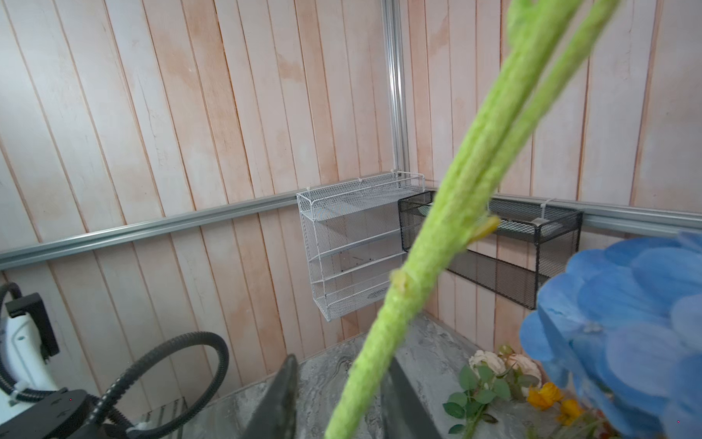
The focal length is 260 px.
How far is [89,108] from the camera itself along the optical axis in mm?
488

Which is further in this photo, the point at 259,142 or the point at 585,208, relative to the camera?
the point at 259,142

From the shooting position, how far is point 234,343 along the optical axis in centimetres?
68.8

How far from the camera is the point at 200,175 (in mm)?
594

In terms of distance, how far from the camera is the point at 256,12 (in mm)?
596

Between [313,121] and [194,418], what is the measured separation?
0.743 meters

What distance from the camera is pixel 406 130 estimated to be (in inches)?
31.31

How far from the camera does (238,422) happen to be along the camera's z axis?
570 millimetres

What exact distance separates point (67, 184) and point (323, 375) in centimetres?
69.2

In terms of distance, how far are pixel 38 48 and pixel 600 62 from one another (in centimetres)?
96.3

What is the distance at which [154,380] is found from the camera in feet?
2.028

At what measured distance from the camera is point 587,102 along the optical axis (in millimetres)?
438

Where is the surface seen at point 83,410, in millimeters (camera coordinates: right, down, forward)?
(-206, 138, 188)

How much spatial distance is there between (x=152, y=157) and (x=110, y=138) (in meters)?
0.079

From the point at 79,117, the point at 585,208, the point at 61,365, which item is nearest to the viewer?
the point at 585,208

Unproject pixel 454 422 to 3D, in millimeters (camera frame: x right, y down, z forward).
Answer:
(206, 379, 530)

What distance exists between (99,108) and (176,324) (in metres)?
0.476

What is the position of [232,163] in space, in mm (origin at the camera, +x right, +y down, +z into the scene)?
(-293, -129, 621)

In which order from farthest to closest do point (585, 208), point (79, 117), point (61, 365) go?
point (61, 365), point (79, 117), point (585, 208)

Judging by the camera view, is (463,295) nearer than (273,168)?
No

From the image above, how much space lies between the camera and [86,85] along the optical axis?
0.481 meters

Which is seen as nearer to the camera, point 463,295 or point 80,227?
point 80,227

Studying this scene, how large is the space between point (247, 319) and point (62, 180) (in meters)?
0.489
